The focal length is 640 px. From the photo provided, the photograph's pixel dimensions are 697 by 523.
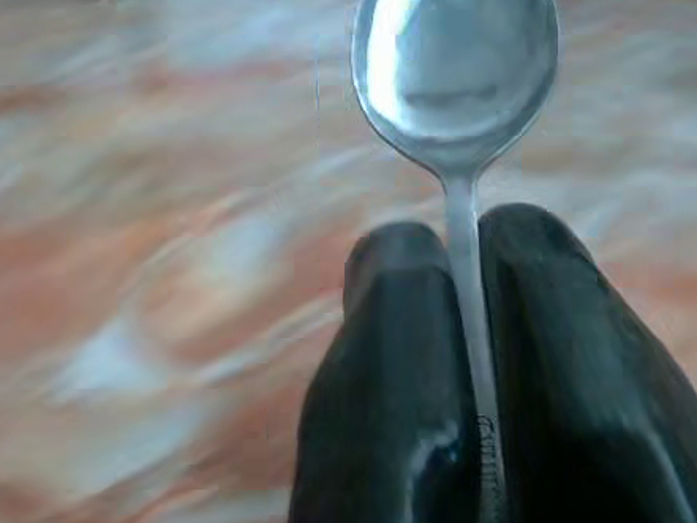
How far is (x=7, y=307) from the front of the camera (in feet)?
0.846

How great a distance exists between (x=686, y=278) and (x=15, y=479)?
24.5 centimetres

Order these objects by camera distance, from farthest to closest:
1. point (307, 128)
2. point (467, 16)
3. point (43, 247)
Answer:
point (307, 128) > point (43, 247) > point (467, 16)

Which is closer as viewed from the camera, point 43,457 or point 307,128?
point 43,457

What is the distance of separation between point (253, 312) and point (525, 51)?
154mm

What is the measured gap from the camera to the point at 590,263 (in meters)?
0.078

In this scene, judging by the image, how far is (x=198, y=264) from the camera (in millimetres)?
271

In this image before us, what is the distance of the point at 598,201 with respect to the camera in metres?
0.300

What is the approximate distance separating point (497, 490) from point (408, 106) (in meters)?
0.074

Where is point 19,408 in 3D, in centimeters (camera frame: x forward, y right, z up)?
(21.0, -10.7, -4.8)

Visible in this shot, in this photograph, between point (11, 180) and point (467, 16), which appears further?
point (11, 180)

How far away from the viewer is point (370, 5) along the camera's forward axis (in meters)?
0.123

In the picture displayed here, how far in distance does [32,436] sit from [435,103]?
0.163 metres

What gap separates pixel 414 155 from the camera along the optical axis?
116mm

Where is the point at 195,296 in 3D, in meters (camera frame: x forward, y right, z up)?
(0.254, -0.060, -0.014)

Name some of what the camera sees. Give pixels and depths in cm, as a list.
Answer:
- spoon (457,35): 12.1 cm

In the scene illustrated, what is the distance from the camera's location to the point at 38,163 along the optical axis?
37.2 centimetres

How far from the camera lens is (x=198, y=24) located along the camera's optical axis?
82.3 centimetres
